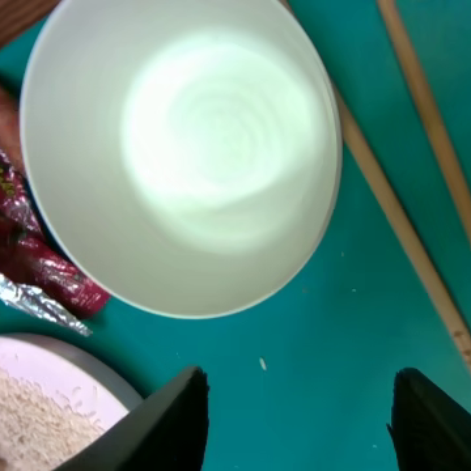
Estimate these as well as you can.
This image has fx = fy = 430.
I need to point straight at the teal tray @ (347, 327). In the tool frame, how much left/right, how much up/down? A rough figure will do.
Right by 2 centimetres, down by 5 centimetres.
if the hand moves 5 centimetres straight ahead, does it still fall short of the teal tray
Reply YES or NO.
YES.
